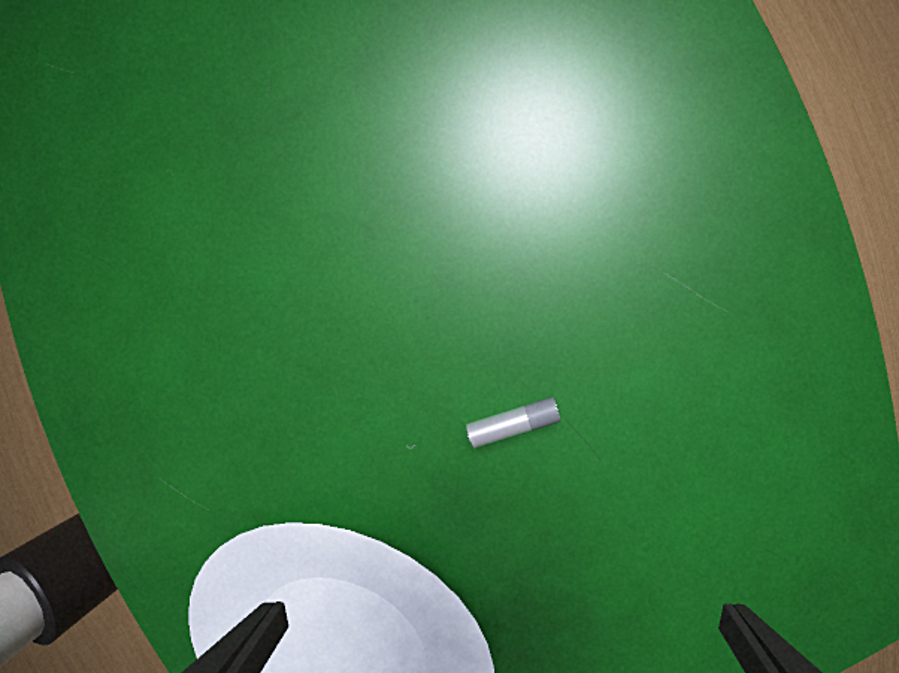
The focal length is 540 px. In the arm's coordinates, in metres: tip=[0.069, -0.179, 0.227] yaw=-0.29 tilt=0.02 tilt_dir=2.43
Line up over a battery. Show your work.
Battery: pixel (512, 423)
Where the gripper would land: (510, 416)
Gap right in the image ~ 0.001 m
Gap up in the image ~ -0.003 m
Image right, in the arm's axes = (cos(yaw), sin(yaw)) = (cos(-0.29), sin(-0.29)) = (0.958, -0.286)
Image up, in the arm's axes = (-sin(yaw), cos(yaw)) = (0.286, 0.958)
Move = gap right * image right + gap up * image up = 0.001 * (0.958, -0.286) + (-0.003) * (0.286, 0.958) = (0.000, -0.003) m
New position = tip + move = (0.069, -0.179) + (0.000, -0.003) = (0.069, -0.182) m
Length of the move = sqrt(0.000**2 + (-0.003)**2) = 0.003 m
Lined up already (within 0.02 m)? 0.003 < 0.02, so yes
